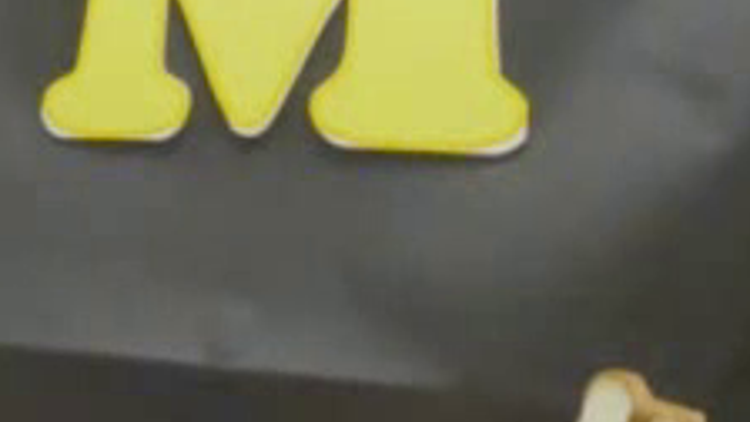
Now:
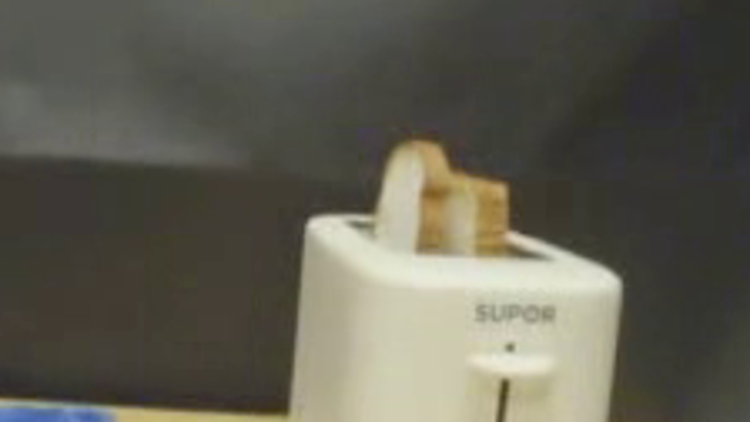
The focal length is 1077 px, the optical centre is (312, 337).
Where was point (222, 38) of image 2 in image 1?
[432, 257]
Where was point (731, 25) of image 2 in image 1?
out of view
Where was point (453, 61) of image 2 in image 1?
[645, 290]
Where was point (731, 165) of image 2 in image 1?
out of view
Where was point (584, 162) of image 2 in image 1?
out of view
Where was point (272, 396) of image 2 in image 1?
out of view
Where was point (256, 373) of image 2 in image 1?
out of view
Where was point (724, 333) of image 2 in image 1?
out of view
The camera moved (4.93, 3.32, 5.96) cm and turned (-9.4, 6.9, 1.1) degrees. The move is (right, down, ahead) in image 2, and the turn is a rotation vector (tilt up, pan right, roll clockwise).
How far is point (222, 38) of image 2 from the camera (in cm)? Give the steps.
In image 1: (432, 257)
Lens distortion: too large to triangulate
Depth ≈ 67.1 cm
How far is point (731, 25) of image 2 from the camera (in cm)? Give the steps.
In image 1: out of view, so can't triangulate
Depth ≈ 62.9 cm
